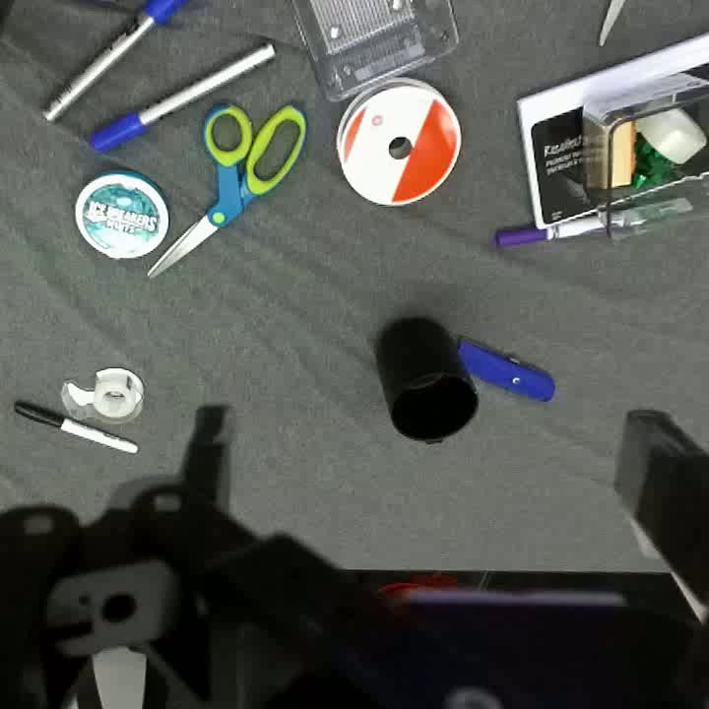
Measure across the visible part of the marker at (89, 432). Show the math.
Physical span: about 13.9 cm
Edges: (14, 405), (137, 450)
Span in the image = sqrt((137 - 14)^2 + (450 - 405)^2) = 131 px
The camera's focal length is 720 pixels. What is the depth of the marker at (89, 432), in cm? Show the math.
Distance from the camera = focal length * physical span / span in the image = 720 * 13.9 / 131 = 76.4 cm
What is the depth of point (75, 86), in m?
0.56
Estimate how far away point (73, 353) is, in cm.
72.9
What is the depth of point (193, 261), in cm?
67.5
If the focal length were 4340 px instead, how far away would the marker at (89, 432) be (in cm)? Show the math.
Distance from the camera = focal length * physical span / span in the image = 4340 * 13.9 / 131 = 460.5 cm
